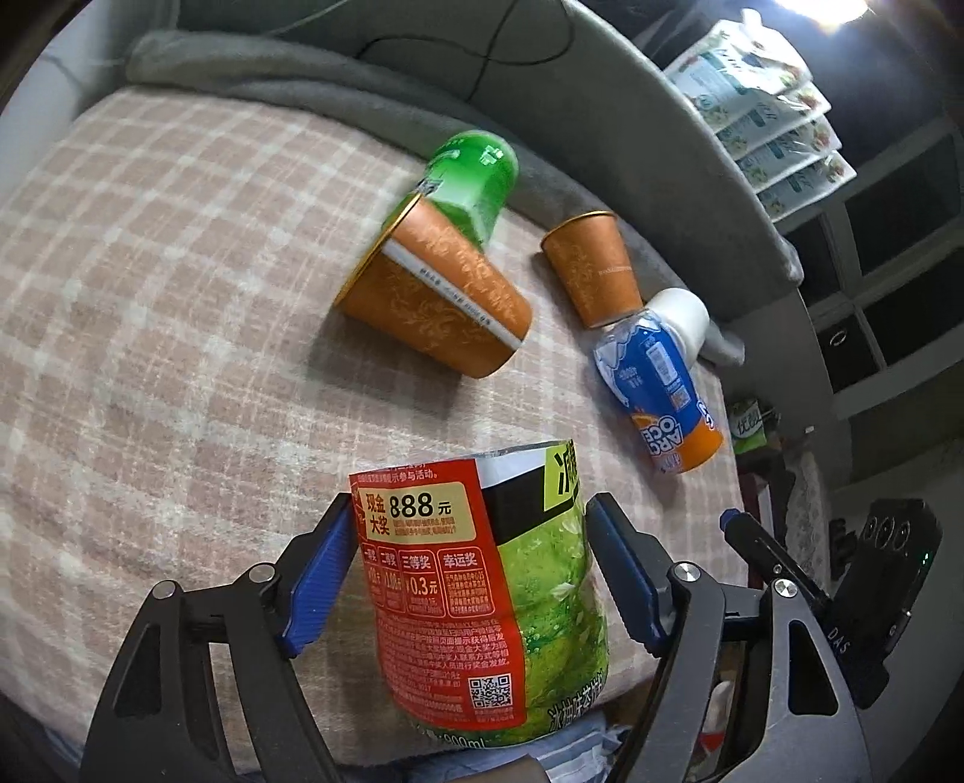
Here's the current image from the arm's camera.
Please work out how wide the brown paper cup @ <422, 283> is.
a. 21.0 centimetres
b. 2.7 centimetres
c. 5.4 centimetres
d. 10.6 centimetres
c
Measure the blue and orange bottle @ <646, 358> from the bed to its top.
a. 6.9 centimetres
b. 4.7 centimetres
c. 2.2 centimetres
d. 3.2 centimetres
a
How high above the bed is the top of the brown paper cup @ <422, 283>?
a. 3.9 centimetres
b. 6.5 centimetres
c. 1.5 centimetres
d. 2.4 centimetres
b
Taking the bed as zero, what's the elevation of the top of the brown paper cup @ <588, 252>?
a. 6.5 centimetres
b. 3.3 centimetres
a
